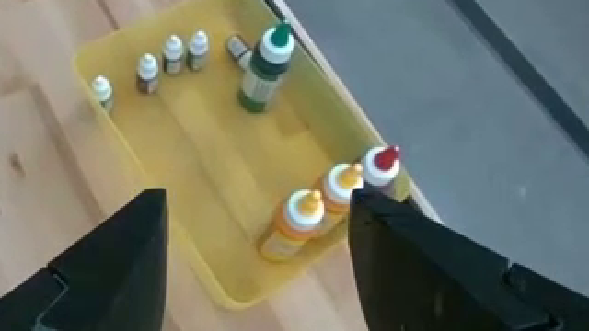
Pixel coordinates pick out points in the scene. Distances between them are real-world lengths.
direct distance pixel (326,212)–pixel (32,113) = 28 cm
depth reading for pixel (32,113) = 52 cm
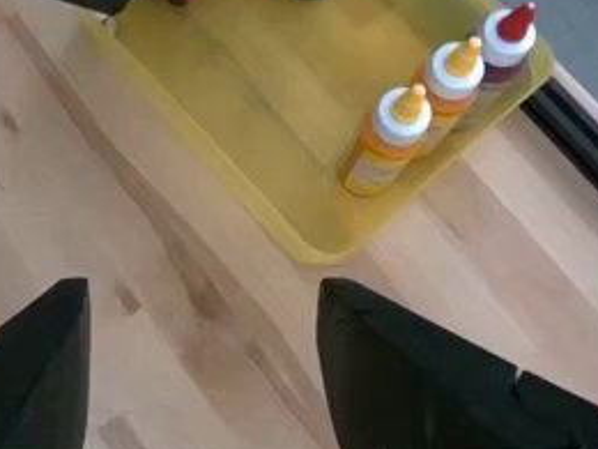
direct distance pixel (516,298)–pixel (208,240) = 19 cm
depth reading for pixel (543,434) = 7 cm
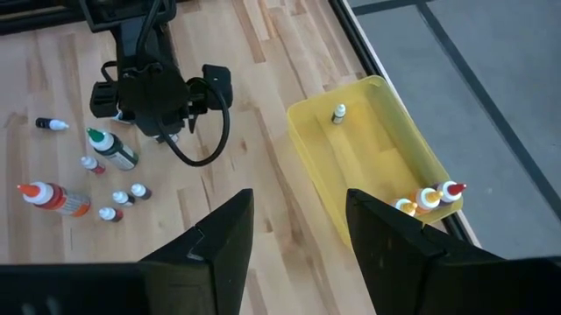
direct distance pixel (195,71)–pixel (384,26) = 160 cm
depth reading for pixel (384,26) = 177 cm
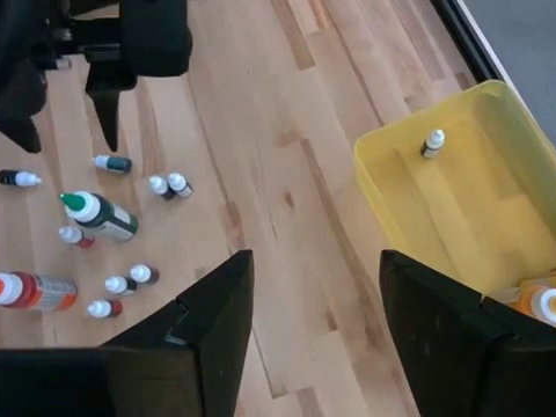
direct distance pixel (351,295)–pixel (466,26) = 38 cm
depth reading for pixel (111,43) = 23 cm
